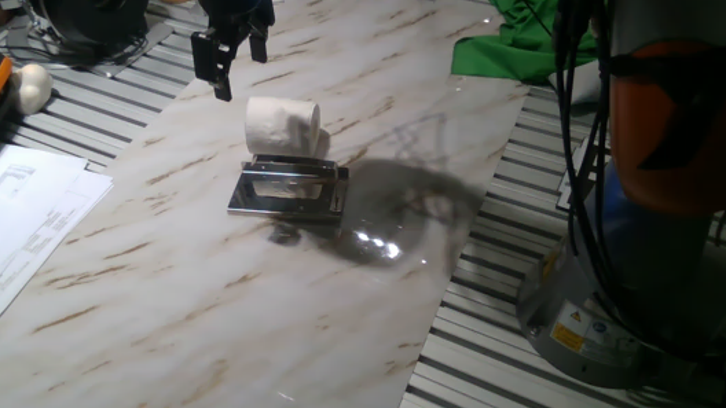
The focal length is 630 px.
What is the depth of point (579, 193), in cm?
71.6
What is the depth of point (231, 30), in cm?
76.0
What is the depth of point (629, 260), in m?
0.663
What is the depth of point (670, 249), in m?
0.656
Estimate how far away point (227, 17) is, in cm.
74.3
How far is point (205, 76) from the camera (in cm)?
76.2
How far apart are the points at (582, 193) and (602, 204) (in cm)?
3.0
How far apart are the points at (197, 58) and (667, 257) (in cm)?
56.4
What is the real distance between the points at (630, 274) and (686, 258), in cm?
5.8
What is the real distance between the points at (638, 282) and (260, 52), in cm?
54.3
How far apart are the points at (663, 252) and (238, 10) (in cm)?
53.3
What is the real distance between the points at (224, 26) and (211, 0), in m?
0.035
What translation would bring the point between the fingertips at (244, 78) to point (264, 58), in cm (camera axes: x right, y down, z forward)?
2.6, -3.2, 1.8
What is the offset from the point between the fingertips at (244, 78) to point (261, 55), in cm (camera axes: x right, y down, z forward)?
2.2, -3.5, 1.7
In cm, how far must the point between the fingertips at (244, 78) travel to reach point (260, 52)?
4.6
